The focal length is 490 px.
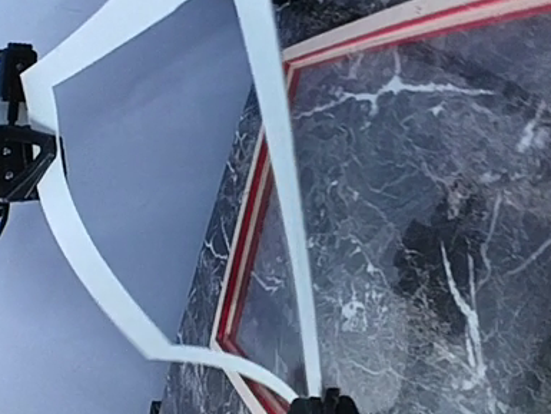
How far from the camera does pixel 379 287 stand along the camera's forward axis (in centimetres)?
30.5

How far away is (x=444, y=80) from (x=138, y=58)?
49.1 cm

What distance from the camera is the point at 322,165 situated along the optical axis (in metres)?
0.411

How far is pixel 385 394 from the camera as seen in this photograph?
0.902 feet

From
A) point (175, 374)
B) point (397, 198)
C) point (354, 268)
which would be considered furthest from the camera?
point (175, 374)

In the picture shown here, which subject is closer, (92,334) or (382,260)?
(382,260)

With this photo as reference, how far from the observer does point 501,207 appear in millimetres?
224

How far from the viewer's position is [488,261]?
22.5 centimetres

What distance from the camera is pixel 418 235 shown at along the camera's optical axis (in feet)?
0.917

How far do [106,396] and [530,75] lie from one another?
808 mm

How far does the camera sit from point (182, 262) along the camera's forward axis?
746mm

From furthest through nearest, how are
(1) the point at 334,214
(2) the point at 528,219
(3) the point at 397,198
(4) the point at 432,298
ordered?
(1) the point at 334,214 → (3) the point at 397,198 → (4) the point at 432,298 → (2) the point at 528,219

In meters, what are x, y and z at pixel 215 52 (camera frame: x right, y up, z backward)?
(-0.089, 0.220, -0.678)

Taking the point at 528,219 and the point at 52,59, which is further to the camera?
the point at 52,59

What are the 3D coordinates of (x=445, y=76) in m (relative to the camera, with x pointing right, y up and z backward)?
(0.105, 0.080, -0.282)

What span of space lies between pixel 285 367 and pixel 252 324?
0.087 m

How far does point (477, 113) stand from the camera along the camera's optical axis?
0.824 ft

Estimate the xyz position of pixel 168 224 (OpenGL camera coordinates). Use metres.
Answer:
(-0.160, -0.027, -0.723)

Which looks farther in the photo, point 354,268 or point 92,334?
point 92,334

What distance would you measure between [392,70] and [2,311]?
678 millimetres

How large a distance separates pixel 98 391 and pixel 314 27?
67.7 centimetres

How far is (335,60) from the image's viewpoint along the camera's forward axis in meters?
0.430

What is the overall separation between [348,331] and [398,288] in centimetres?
5.8
